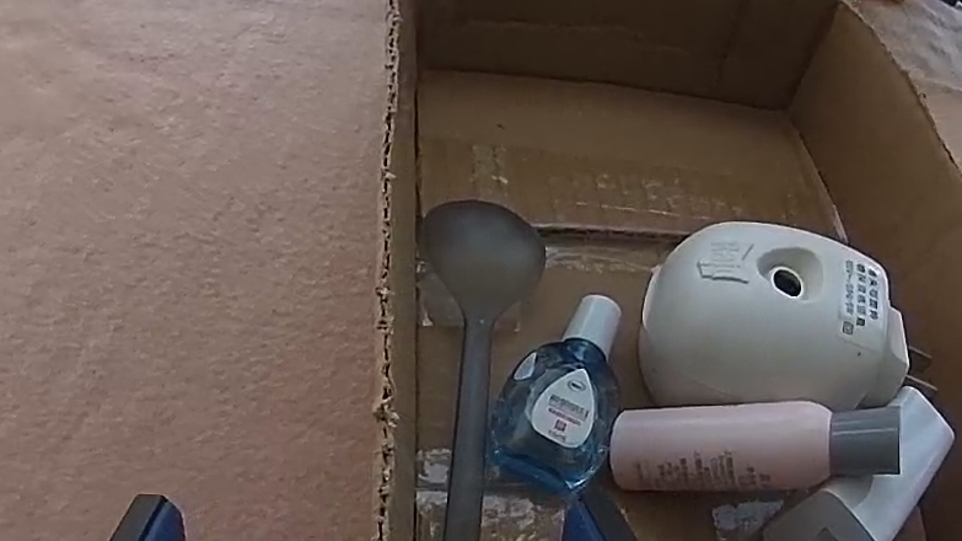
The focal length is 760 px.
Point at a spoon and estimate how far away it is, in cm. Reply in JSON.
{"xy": [481, 251], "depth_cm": 21.7}
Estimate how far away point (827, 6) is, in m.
0.227
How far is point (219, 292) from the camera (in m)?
0.218
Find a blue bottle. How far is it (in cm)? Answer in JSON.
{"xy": [555, 412], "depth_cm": 17.7}
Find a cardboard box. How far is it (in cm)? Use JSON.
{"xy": [623, 90], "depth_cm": 26.8}
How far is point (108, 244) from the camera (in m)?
0.227
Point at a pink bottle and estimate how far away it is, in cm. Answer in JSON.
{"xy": [726, 445], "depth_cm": 15.6}
